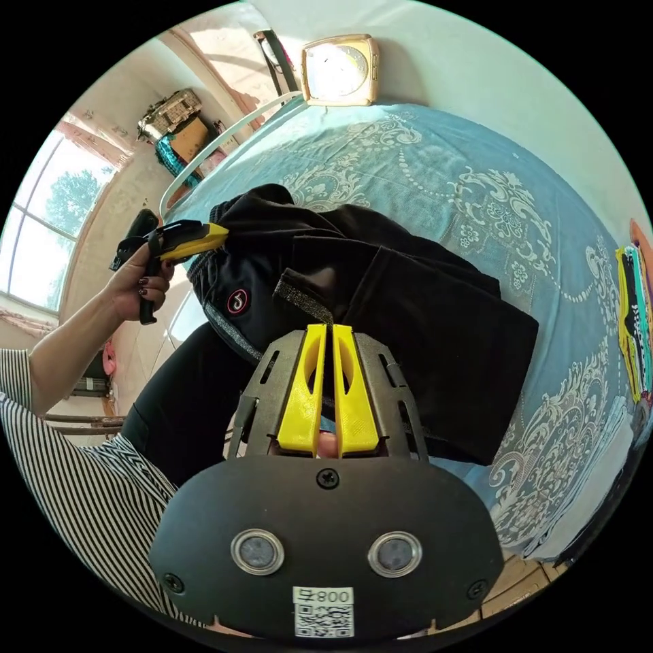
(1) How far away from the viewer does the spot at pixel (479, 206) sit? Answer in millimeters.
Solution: 309mm.
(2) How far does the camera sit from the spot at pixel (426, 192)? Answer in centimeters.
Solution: 35.4cm.
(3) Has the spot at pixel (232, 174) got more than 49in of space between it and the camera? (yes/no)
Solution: No.
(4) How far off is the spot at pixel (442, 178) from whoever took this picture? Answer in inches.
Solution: 13.4in.
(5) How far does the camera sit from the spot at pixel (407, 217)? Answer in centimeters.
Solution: 36.0cm.
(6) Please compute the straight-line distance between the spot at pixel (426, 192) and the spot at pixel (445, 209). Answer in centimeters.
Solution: 6.8cm.
